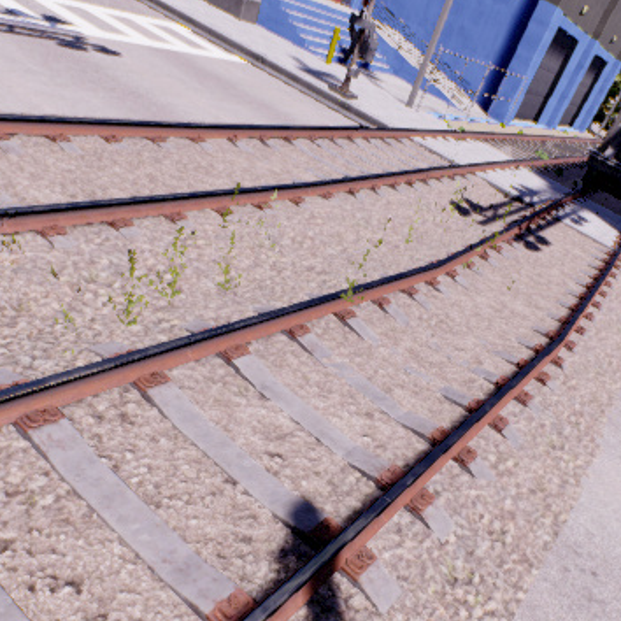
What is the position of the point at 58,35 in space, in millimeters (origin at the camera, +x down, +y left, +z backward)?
(-5477, 5068, -13166)

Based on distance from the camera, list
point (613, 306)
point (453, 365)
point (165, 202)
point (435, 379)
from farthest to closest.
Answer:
point (613, 306) > point (165, 202) > point (453, 365) > point (435, 379)

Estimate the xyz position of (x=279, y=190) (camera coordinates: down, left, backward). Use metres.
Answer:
(-1.70, 0.40, -8.75)

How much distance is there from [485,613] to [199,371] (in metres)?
2.94

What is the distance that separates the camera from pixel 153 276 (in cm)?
599

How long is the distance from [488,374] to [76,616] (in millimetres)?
4962

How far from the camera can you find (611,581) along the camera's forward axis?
14.1ft

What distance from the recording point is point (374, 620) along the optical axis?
3.20 metres

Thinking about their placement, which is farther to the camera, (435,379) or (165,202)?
(165,202)

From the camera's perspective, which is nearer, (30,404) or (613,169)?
(30,404)

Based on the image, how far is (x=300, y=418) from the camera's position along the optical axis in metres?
4.68

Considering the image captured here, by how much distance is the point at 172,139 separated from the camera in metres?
9.56

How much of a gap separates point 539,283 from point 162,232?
21.7 ft

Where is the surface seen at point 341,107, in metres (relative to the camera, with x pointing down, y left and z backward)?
(-5.69, -0.99, -17.29)

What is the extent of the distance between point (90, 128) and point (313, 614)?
7.31 m

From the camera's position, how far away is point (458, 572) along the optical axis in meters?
3.78

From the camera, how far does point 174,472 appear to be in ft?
12.4

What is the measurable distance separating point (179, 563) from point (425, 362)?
3.81m

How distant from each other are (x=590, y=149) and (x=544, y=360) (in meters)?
11.8

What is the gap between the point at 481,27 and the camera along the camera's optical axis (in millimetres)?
28586

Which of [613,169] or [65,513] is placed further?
[613,169]

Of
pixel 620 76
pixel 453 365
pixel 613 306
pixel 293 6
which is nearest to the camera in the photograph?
pixel 453 365

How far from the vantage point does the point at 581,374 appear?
291 inches
